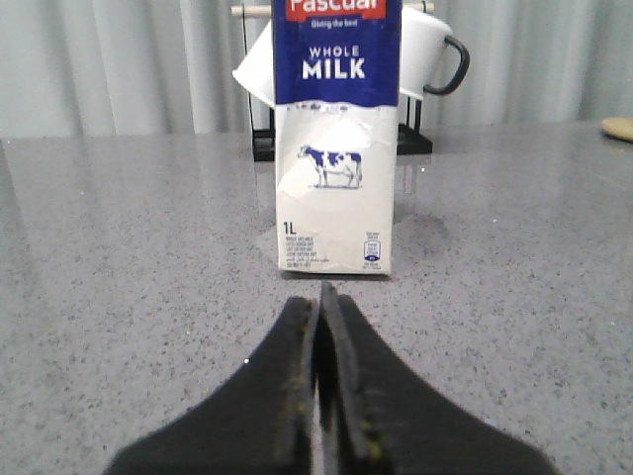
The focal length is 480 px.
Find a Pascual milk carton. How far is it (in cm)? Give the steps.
Pixel: (337, 47)
Endpoints: (276, 136), (397, 136)
Apparent size = 397 - 276 = 121 px
True size ≈ 7.1 cm
Depth = focal length · true size / apparent size = 480 · 7.1 / 121 = 28.2 cm
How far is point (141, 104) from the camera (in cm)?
73.3
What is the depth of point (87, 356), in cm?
25.1
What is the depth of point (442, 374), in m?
0.232
